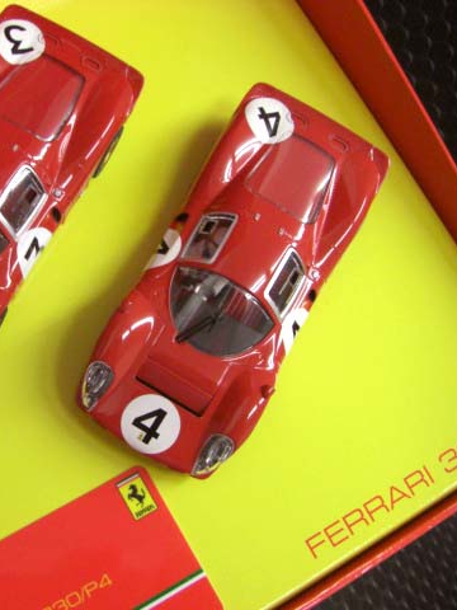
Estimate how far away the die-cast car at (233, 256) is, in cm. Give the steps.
Edge pixels: (327, 118), (136, 452)
True size ≈ 12.7 cm
Apparent size = √((327 − 136)² + (452 − 118)²) = 385 px
Focal length ≈ 890 px
Distance = focal length × true size / apparent size = 890 × 12.7 / 385 = 29.4 cm
